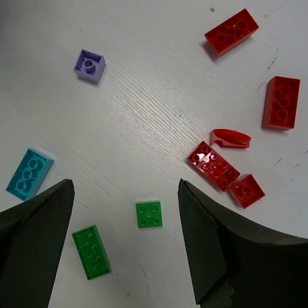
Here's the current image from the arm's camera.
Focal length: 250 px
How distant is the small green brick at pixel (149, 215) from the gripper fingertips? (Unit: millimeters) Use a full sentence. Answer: The small green brick at pixel (149, 215) is located 179 mm from the end effector's fingertips.
